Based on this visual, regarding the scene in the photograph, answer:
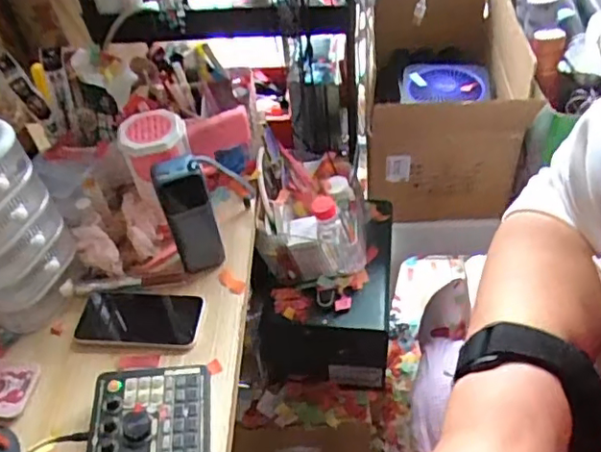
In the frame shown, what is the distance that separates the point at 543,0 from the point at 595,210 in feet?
2.49

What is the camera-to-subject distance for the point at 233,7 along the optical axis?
93.4 cm

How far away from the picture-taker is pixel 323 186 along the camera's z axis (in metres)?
0.92

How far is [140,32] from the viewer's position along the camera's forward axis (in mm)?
977

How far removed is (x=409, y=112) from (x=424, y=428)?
0.46 meters

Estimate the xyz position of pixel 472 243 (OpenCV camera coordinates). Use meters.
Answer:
(0.331, 0.034, 1.153)

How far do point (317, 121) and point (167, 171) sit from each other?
0.47 m

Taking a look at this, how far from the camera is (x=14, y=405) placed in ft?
2.17

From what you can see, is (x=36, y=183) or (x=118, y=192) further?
(x=118, y=192)

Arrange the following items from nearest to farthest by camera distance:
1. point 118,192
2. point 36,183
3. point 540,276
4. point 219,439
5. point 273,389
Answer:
point 540,276 < point 219,439 < point 36,183 < point 118,192 < point 273,389

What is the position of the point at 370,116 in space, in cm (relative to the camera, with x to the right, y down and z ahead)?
(11.2, -17.4, 96.5)

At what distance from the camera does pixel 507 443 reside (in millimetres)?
220

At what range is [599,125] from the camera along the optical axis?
0.955 ft

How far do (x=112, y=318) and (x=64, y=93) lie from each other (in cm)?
45.4

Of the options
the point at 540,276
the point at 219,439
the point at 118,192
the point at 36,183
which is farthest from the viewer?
the point at 118,192

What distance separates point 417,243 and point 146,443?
70.3 cm

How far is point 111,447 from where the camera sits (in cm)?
58.7

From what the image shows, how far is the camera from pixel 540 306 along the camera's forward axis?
292 mm

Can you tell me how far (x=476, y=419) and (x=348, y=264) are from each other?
65.5 cm

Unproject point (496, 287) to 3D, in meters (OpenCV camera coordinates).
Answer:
(0.100, 0.031, 0.305)

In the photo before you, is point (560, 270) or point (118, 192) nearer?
point (560, 270)

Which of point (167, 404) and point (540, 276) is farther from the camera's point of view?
point (167, 404)

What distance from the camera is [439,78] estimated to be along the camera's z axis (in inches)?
45.45
